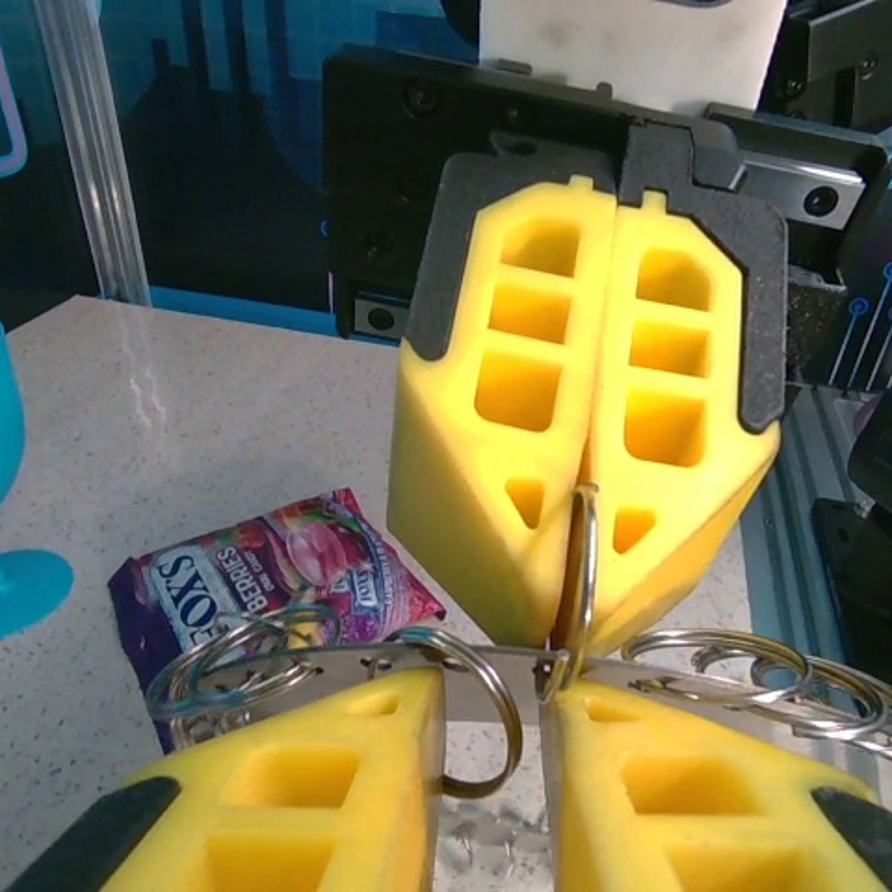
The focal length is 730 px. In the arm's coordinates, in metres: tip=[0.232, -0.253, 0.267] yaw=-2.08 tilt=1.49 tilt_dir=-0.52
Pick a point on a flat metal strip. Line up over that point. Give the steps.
Flat metal strip: at (686, 688)
Where the gripper would land: (494, 710)
Error right in the picture ≈ 0.023 m
Error up in the picture ≈ -0.002 m
Picture right, in the arm's axes = (cos(yaw), sin(yaw)) = (cos(-2.08), sin(-2.08)) = (-0.487, -0.873)
Picture up, in the arm's axes = (-sin(yaw), cos(yaw)) = (0.873, -0.487)
Move = error right × picture right + error up × picture up = 0.023 × (-0.487, -0.873) + (-0.002) × (0.873, -0.487) = (-0.013, -0.019) m
Goal = tip + move = (0.232, -0.253) + (-0.013, -0.019) = (0.219, -0.272) m
Distance to move = √((-0.013)² + (-0.019)²) = 0.023 m
Lined up to begin with (within 0.02 m)? 0.023 ≥ 0.02, so no
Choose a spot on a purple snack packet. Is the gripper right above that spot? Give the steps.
Purple snack packet: at (270, 577)
Where the gripper would land: (494, 710)
Error right in the picture ≈ -0.117 m
Error up in the picture ≈ 0.252 m
Picture right, in the arm's axes = (cos(yaw), sin(yaw)) = (cos(-2.08), sin(-2.08)) = (-0.487, -0.873)
Picture up, in the arm's axes = (-sin(yaw), cos(yaw)) = (0.873, -0.487)
Move = error right × picture right + error up × picture up = -0.117 × (-0.487, -0.873) + 0.252 × (0.873, -0.487) = (0.277, -0.021) m
Goal = tip + move = (0.232, -0.253) + (0.277, -0.021) = (0.509, -0.274) m
Distance to move = √(0.277² + (-0.021)²) = 0.278 m
Lined up (within 0.02 m)? 0.278 ≥ 0.02, so no
